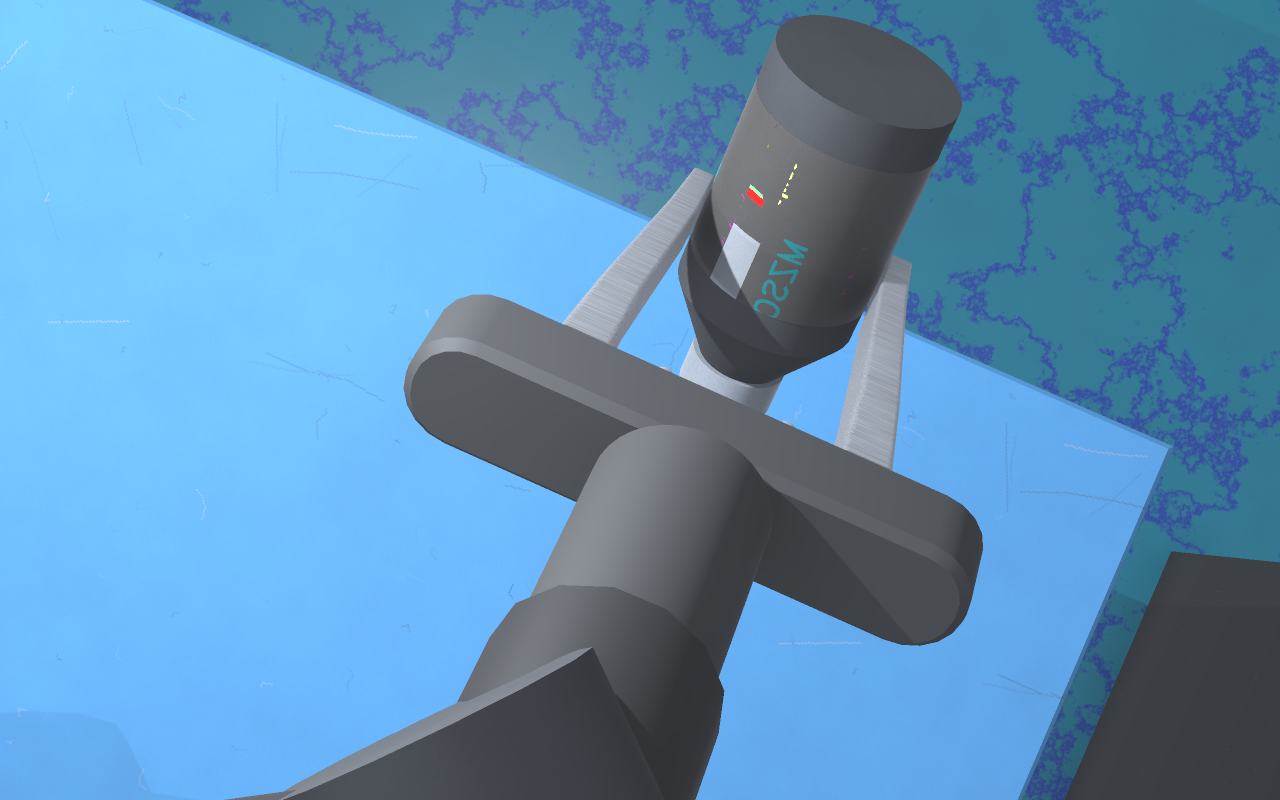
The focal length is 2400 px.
Out of the bottle located at (809, 201) and the spot at (541, 749), which is closer in?
The spot at (541, 749).
Can you measure the spot at (924, 202) to the bottle located at (809, 201)?
1072 mm.
closer to camera: the spot at (913, 184) or the spot at (459, 683)?
The spot at (913, 184).
Figure out the depth difference between the spot at (924, 202) and the closer spot at (965, 531)
1130 mm.
How much distance separates the camera from the spot at (798, 599)?
601 mm.
depth from camera for the spot at (183, 468)
986 mm.
Between the spot at (798, 599) and the spot at (183, 468), how far is it?
448 mm.
